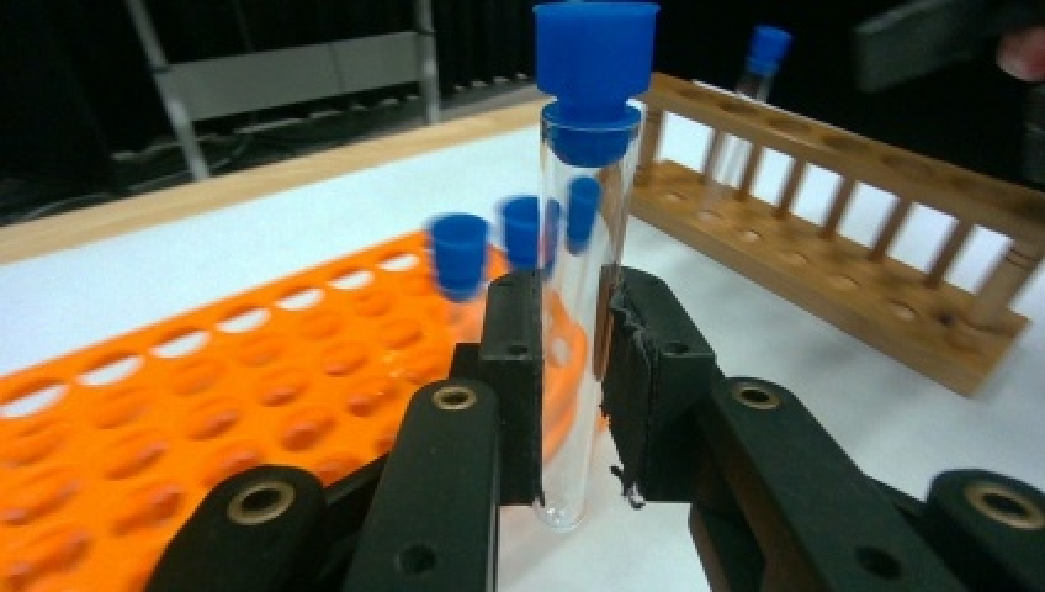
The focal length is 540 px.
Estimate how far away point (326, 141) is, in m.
1.957
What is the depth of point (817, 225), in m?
0.341
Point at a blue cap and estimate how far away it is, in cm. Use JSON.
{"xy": [770, 40], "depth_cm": 27.7}
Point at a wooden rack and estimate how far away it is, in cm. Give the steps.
Pixel: (947, 329)
Edge pixels: (804, 306), (858, 137)
Span in pixels = sqrt((858 - 804)^2 + (306 - 137)^2) = 177 px
True span: about 9.1 cm
Distance from the camera = focal length * true span / span in pixels = 540 * 9.1 / 177 = 27.8 cm
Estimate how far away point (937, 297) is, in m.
0.286
